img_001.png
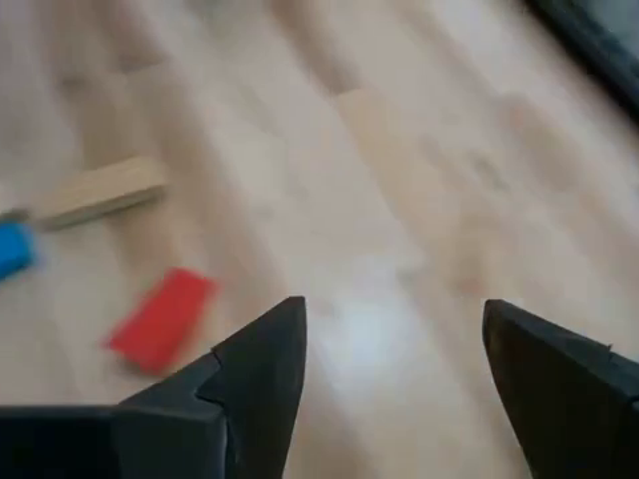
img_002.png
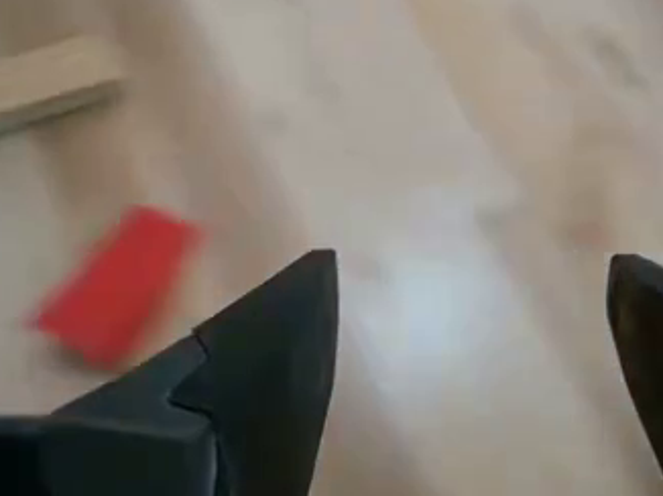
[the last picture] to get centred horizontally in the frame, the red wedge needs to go right.
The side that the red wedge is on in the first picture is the left.
